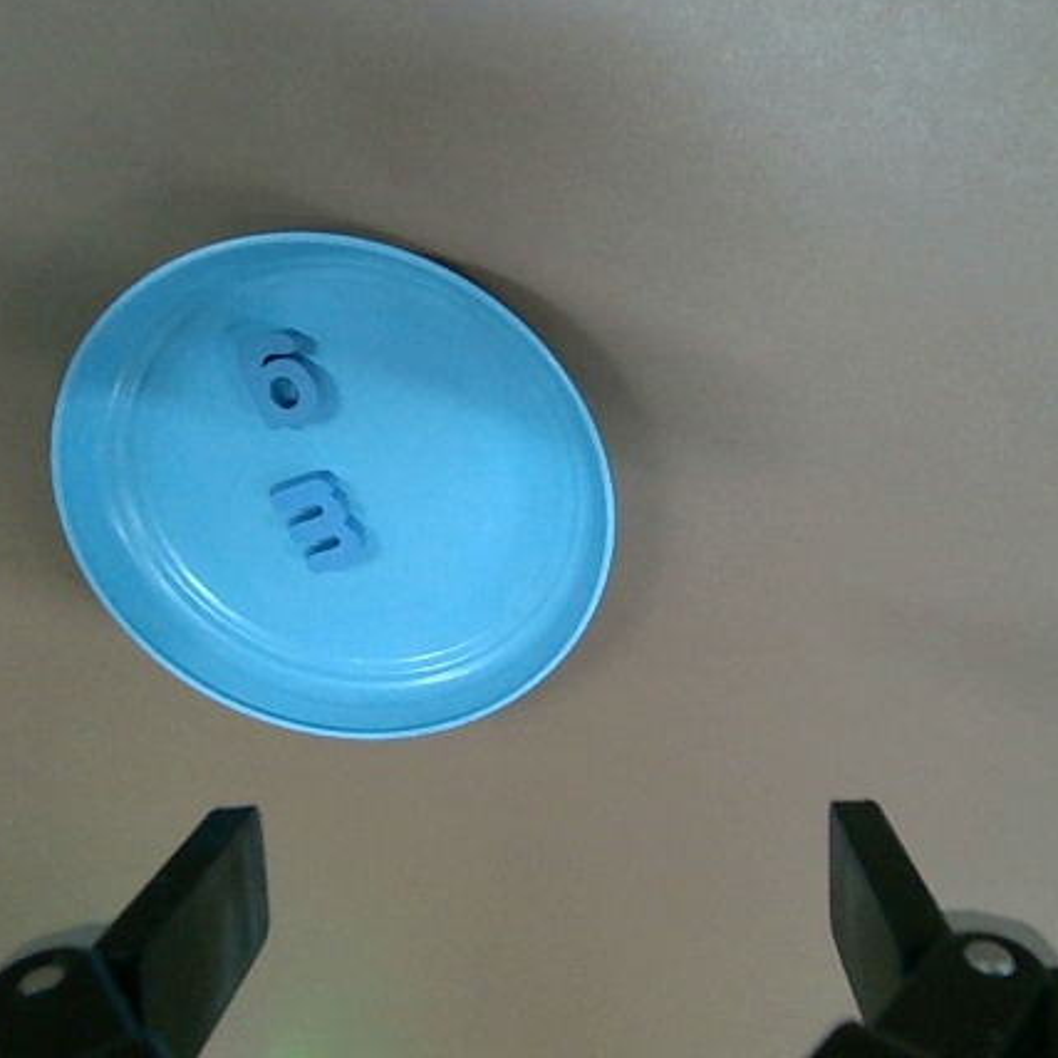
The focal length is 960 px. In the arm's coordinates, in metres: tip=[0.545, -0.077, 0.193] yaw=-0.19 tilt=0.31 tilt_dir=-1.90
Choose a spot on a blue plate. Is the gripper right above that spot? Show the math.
Blue plate: pixel (335, 481)
Where the gripper would land: (596, 439)
Offset right in the picture ≈ -0.096 m
Offset up in the picture ≈ -0.025 m
Picture right, in the arm's axes = (cos(yaw), sin(yaw)) = (cos(-0.19), sin(-0.19)) = (0.982, -0.189)
Picture up, in the arm's axes = (-sin(yaw), cos(yaw)) = (0.189, 0.982)
Move = offset right × picture right + offset up × picture up = -0.096 × (0.982, -0.189) + (-0.025) × (0.189, 0.982) = (-0.099, -0.006) m
Goal = tip + move = (0.545, -0.077) + (-0.099, -0.006) = (0.446, -0.083) m
Length of the move = √((-0.099)² + (-0.006)²) = 0.099 m
Lined up (within 0.02 m)? 0.099 ≥ 0.02, so no
